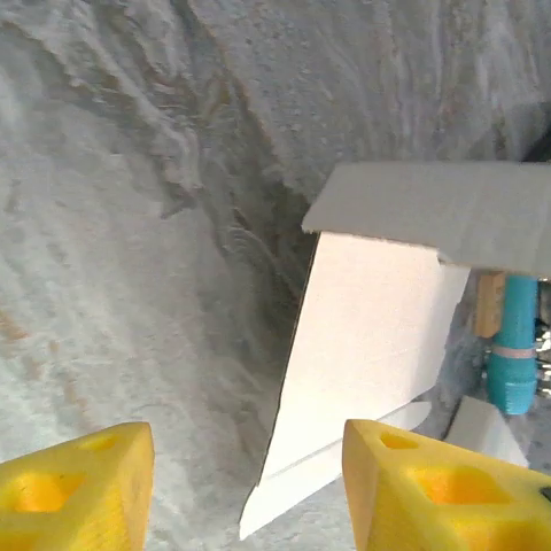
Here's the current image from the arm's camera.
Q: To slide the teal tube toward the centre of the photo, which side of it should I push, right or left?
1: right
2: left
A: 1
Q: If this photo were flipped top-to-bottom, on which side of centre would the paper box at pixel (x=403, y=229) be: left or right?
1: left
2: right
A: 2
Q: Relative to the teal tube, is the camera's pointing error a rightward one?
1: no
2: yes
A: 1
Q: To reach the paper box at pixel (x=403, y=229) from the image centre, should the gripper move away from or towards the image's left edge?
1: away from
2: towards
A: 1
